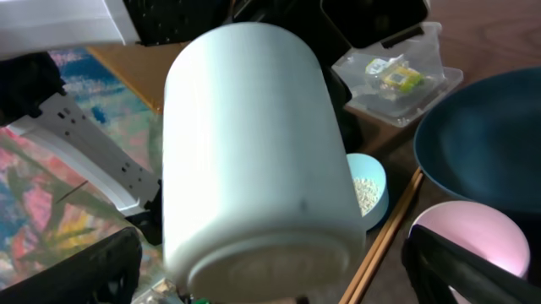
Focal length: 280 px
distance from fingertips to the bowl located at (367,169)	32 centimeters.
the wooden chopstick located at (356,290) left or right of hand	Right.
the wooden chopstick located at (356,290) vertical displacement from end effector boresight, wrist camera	Down 21 centimeters.
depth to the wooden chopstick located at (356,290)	32 centimeters.
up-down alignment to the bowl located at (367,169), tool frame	Down 11 centimeters.
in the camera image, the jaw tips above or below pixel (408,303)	Above.
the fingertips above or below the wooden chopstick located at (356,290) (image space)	Above.
